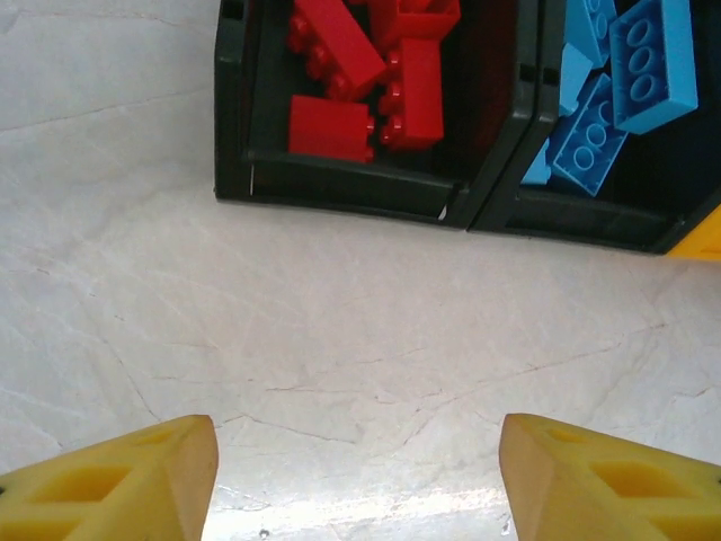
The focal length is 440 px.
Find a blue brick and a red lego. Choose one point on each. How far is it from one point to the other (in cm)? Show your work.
Blue brick: at (651, 38), depth ~ 22.7 cm
Red lego: at (344, 59), depth ~ 20.6 cm
Gap across the image ~ 16.0 cm
Depth gap = 22.7 - 20.6 = 2.1 cm
Distance = sqrt(gap across the image**2 + depth gap**2) = sqrt(16.0**2 + 2.1**2) = 16.1 cm
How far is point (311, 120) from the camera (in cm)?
21.5
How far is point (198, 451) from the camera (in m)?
0.083
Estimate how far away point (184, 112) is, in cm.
21.8
